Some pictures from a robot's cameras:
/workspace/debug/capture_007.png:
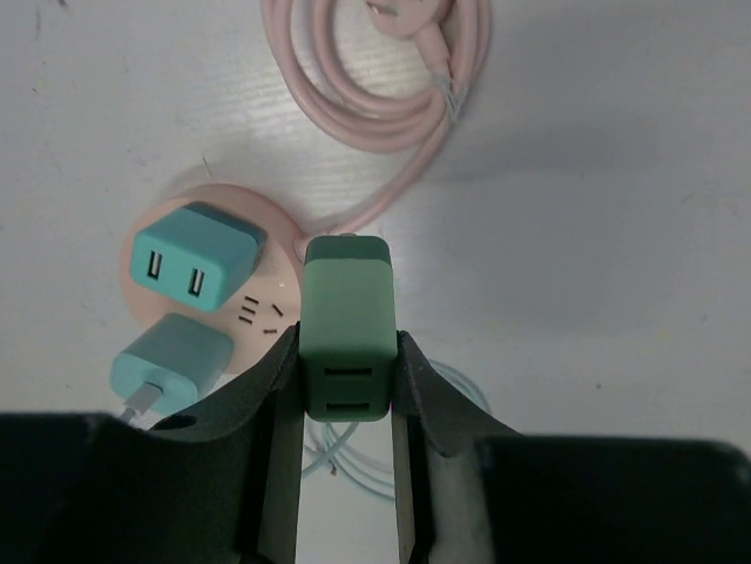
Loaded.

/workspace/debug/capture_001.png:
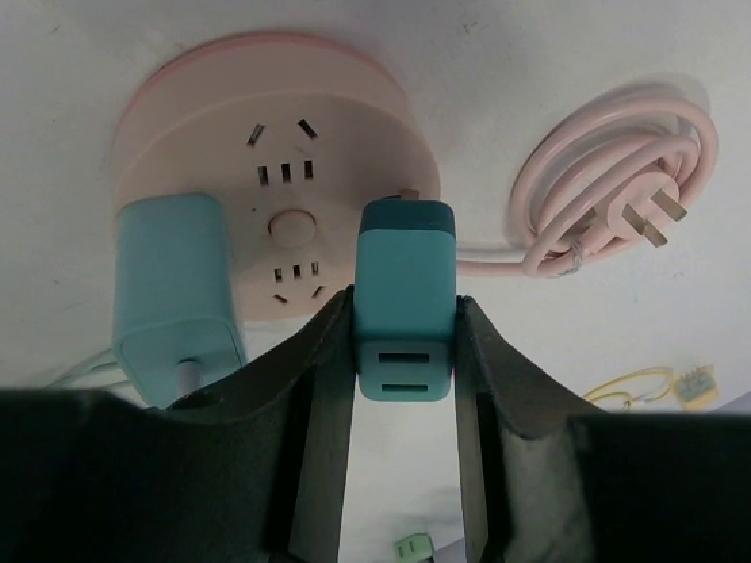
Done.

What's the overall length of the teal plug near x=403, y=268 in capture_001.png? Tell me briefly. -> close to 2.2 inches
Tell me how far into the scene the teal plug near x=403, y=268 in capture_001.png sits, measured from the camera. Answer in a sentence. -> Its depth is about 5.3 inches.
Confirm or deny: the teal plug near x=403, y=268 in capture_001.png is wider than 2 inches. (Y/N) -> N
